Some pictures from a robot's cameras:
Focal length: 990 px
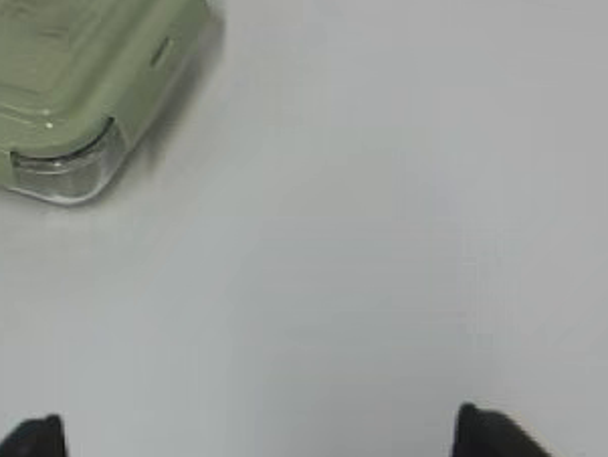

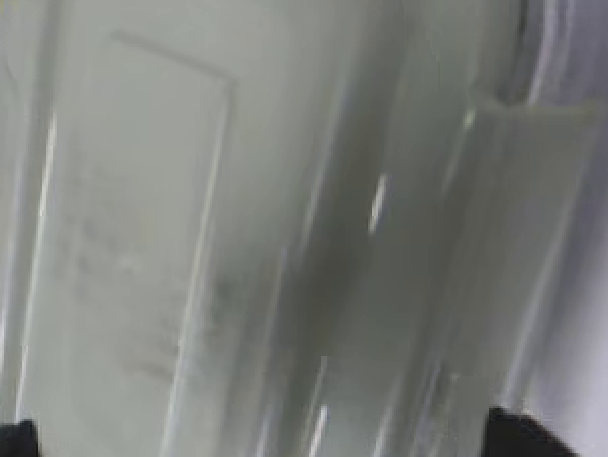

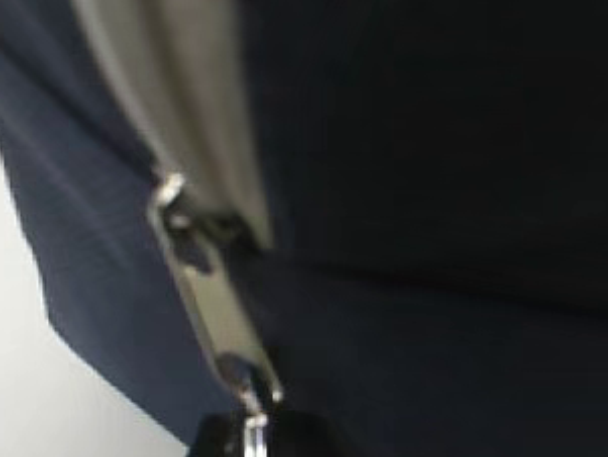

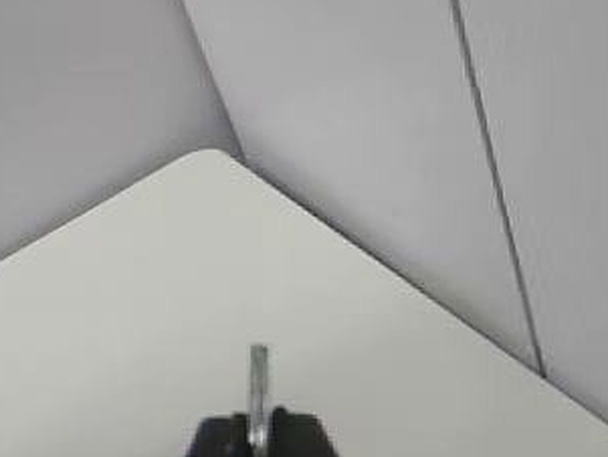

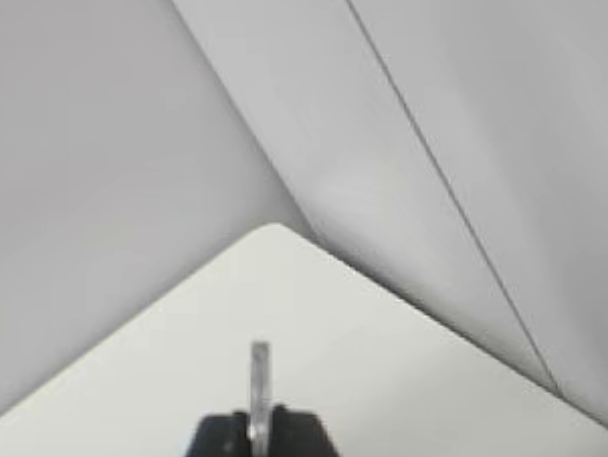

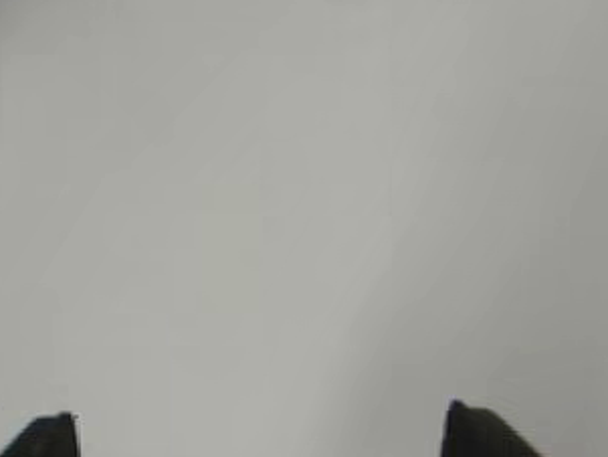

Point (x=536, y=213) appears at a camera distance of 38.4 cm.
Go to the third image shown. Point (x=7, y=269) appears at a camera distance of 22.4 cm.
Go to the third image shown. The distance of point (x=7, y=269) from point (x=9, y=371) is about 3.0 cm.
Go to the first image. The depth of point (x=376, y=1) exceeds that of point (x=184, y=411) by 13.8 cm.
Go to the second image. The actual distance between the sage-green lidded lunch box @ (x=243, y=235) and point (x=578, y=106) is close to 4.9 cm.
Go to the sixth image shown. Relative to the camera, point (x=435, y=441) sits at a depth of 35.5 cm.
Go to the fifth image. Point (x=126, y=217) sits 81.2 cm from the camera.
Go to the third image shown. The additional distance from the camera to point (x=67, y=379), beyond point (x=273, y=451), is 9.5 cm.
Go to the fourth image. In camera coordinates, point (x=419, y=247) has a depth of 56.1 cm.
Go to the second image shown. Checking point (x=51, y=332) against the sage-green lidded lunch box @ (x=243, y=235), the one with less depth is the sage-green lidded lunch box @ (x=243, y=235).
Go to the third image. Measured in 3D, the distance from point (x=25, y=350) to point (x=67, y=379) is 1.3 cm.
